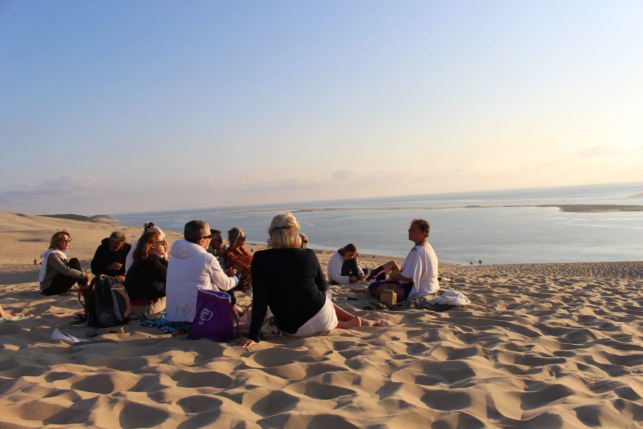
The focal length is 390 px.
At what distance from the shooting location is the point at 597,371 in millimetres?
3043

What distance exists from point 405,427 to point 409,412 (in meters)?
0.16

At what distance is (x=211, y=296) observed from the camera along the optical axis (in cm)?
382

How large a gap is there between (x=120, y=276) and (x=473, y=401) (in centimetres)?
600

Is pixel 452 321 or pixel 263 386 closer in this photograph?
pixel 263 386

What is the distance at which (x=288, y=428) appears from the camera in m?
2.14

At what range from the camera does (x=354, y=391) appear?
2.63 metres

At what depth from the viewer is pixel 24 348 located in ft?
11.6

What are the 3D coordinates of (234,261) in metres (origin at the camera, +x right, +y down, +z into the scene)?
(-1.58, 0.87, 7.09)

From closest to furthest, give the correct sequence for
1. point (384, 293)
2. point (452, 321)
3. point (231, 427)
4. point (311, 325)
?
1. point (231, 427)
2. point (311, 325)
3. point (452, 321)
4. point (384, 293)

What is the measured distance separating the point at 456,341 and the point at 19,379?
358 centimetres

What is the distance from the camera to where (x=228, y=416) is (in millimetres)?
2223

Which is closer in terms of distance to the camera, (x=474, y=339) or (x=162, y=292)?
(x=474, y=339)

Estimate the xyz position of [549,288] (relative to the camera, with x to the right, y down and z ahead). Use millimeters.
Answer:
(4202, 1366, 7152)

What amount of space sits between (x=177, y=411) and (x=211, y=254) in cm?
217

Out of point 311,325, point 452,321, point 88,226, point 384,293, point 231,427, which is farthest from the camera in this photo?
point 88,226

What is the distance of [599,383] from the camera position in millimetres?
2773

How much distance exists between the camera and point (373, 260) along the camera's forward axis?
16.0 metres

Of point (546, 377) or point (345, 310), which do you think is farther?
point (345, 310)

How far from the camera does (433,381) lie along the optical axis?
112 inches

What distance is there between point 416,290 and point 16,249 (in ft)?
58.0

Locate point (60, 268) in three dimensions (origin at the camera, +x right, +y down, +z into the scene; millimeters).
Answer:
(-4235, 872, 6293)

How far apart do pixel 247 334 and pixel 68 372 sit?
155 cm
